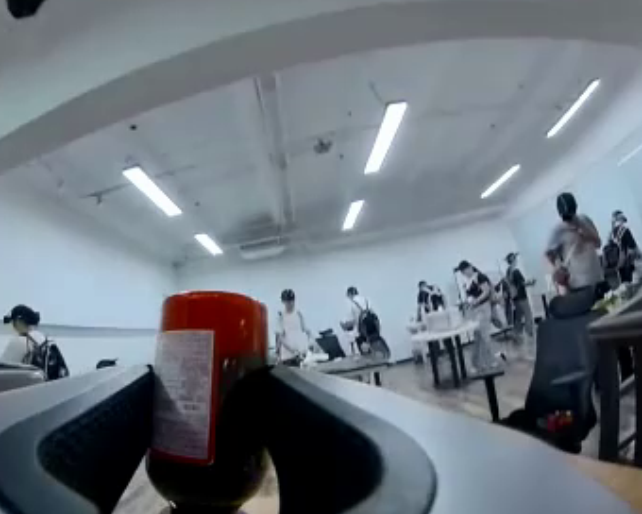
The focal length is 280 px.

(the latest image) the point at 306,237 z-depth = 21.1 feet
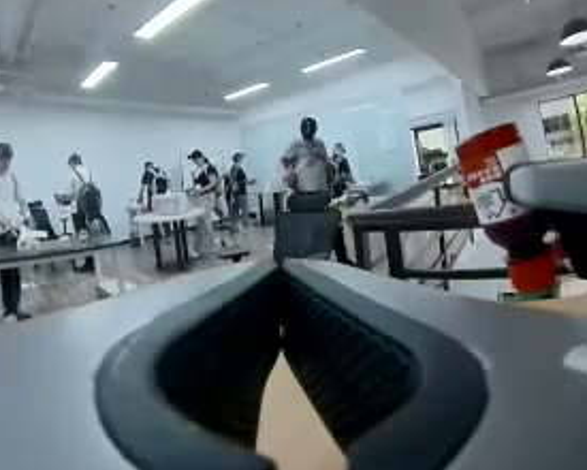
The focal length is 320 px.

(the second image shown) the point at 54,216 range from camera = 16.9 feet
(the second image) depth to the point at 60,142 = 16.4 feet
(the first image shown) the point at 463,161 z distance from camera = 18.8 feet
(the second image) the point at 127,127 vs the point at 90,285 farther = the point at 127,127
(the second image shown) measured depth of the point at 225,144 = 22.1 feet
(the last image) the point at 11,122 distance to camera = 13.9 feet
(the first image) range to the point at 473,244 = 23.1 feet
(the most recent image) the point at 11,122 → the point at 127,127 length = 7.3 feet
